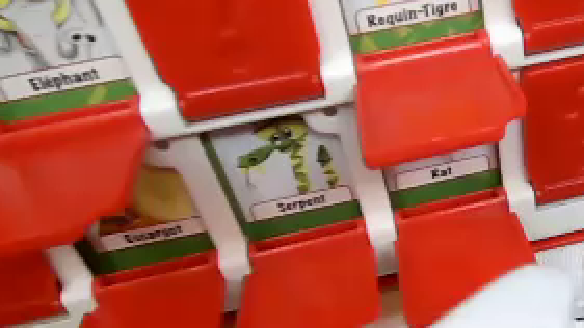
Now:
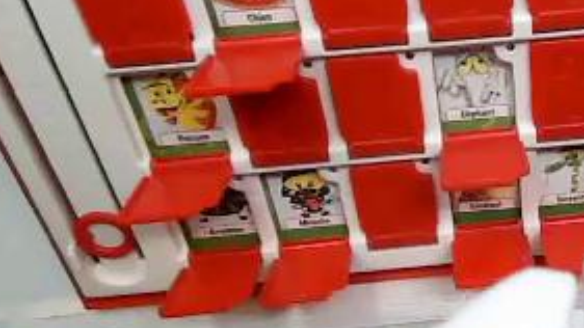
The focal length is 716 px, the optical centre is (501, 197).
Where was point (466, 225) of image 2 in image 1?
[120, 274]
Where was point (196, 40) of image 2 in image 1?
out of view
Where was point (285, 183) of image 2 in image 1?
out of view
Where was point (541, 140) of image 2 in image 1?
[193, 118]
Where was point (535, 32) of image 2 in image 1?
out of view
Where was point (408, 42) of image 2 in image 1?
out of view
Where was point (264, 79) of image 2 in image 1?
out of view
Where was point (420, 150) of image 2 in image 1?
out of view
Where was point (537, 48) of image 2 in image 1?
out of view
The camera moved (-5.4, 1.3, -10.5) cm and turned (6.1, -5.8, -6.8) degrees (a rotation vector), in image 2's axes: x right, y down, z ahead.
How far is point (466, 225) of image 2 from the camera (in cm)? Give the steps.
Same point in image 1: (120, 274)
Lens distortion: small
With the camera's turn undone = (120, 274) rotated by (-6.1, 5.8, 6.8) degrees = (194, 306)
Disparity in x = 194 - 466 = -272 px
Pixels from centre = 194 - 501 = -307 px
Depth = (focal length × move right - pixels from centre × move ahead) / disparity = (716 × (-5.4) - (-307) × (-10.5)) / (-272) = (-3866.4 - 3223.5) / (-272) = -7089.9 / (-272) = 26.1 cm
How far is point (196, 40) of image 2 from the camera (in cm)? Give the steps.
Same point in image 1: out of view, so can't triangulate
Estimated depth ≈ 21.4 cm
